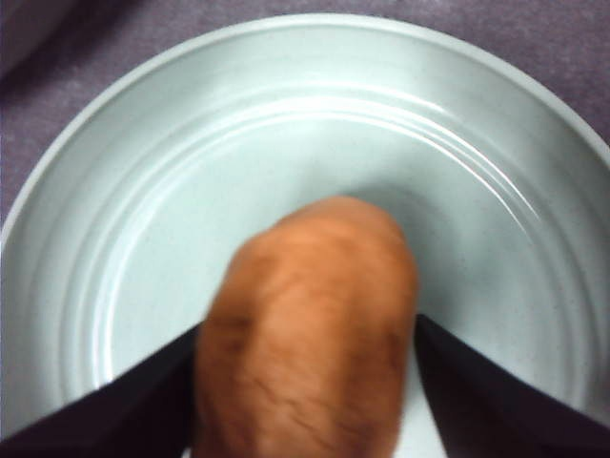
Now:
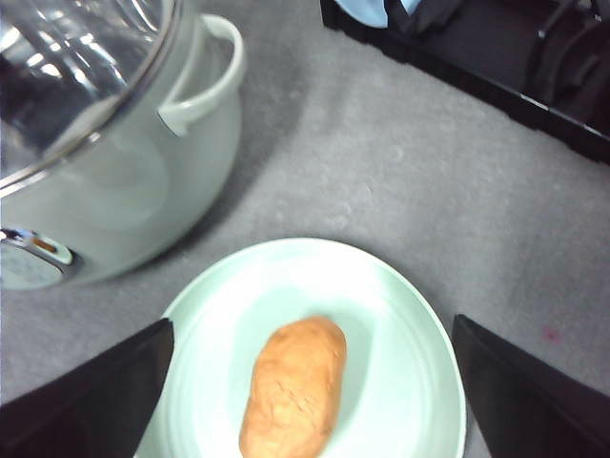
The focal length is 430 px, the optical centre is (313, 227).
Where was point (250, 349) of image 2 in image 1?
[210, 260]
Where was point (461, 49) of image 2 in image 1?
out of view
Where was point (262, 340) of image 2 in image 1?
[233, 242]
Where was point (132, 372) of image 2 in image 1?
on the gripper
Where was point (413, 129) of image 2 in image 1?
out of view
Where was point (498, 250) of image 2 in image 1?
out of view
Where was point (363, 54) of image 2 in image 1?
out of view
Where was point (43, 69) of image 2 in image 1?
out of view
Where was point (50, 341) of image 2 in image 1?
out of view
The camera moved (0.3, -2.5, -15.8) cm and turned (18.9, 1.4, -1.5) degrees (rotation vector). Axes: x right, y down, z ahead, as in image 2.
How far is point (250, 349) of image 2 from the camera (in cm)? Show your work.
In image 1: (210, 260)
Lens distortion: small
Without the rotation = (210, 260) rotated by (-18.9, -1.4, 1.5) degrees = (187, 410)
Disparity in x = 187 − 250 = -63 px
Pixels from centre = 187 − 313 = -126 px
Depth = (focal length × move right − pixels from centre × move ahead) ÷ disparity = (430 × 0.3 − (-126) × (-15.8)) ÷ (-63) = (129 − 1990.8) ÷ (-63) = -1861.8 ÷ (-63) = 29.6 cm
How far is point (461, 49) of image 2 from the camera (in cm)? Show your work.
In image 1: out of view, so can't triangulate
Estimated depth ≈ 37.0 cm
